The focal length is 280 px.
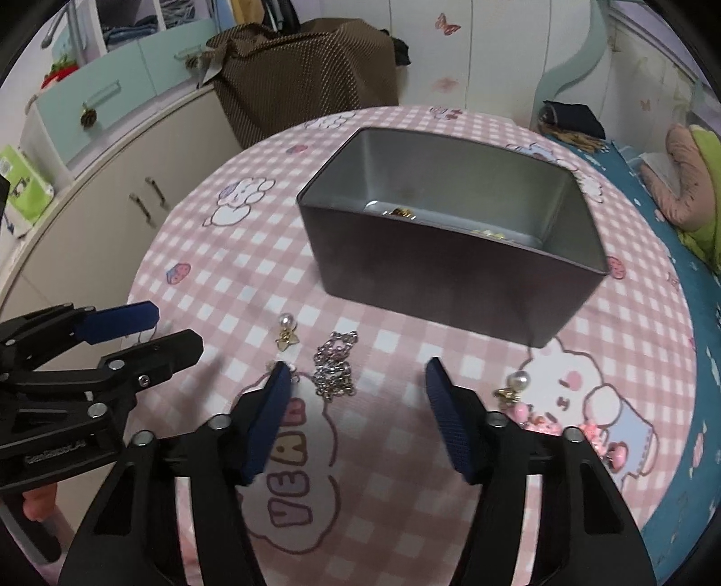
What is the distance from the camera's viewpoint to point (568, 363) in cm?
12.6

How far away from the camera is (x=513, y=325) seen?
0.128m

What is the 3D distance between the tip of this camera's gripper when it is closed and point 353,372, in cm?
1.3

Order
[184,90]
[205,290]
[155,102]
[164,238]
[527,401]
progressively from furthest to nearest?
1. [184,90]
2. [155,102]
3. [164,238]
4. [205,290]
5. [527,401]

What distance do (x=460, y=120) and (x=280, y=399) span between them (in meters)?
0.411

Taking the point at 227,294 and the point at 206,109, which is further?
the point at 206,109

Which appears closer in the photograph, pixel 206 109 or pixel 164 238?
pixel 164 238

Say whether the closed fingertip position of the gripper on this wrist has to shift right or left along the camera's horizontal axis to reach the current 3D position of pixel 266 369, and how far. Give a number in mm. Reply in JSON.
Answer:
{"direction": "left", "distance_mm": 50}

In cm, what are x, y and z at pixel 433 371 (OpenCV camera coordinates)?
(3.2, 3.0, 11.0)

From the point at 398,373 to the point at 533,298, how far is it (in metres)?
0.076

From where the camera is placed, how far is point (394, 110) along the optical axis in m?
0.353

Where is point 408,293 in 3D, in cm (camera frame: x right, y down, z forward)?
(2.7, -0.3, 14.1)

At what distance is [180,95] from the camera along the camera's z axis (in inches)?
24.29

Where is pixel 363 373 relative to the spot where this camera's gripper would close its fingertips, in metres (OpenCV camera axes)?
(0.003, 0.002, 0.012)

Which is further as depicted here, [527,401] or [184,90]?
[184,90]

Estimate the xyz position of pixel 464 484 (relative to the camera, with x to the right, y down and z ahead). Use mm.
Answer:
(51, 86, 103)

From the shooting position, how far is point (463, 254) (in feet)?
0.344

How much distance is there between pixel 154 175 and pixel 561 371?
89.7 cm

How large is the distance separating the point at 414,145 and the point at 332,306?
0.388 feet

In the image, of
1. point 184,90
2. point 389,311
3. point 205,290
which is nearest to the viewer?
point 389,311

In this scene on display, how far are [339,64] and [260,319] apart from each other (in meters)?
0.777

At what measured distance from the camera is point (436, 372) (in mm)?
106

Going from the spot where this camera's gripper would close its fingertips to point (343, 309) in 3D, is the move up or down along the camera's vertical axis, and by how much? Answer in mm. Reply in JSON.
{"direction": "up", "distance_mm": 31}

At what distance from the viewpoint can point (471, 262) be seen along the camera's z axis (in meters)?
0.107

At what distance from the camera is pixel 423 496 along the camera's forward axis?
4.02 inches

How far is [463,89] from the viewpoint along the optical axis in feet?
3.527

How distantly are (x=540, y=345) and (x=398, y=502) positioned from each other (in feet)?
0.372
